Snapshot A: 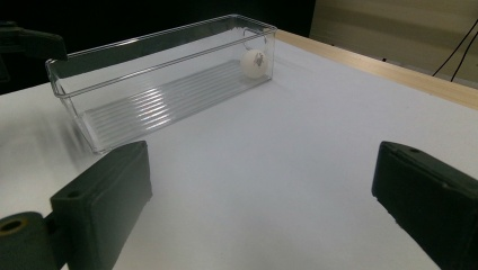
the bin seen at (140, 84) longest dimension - 25cm
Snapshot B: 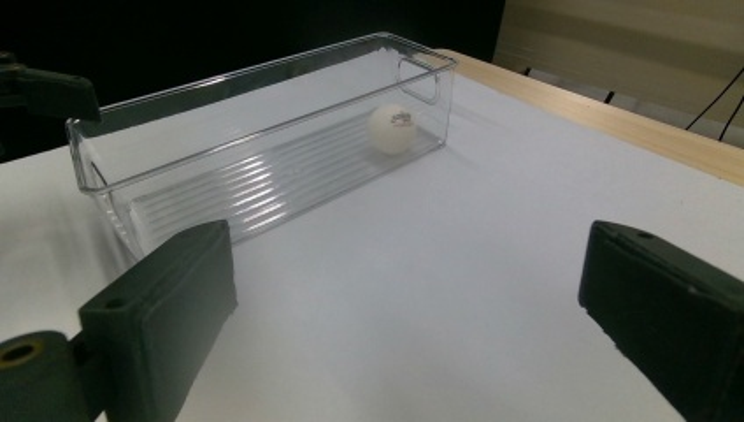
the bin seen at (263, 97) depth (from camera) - 31cm
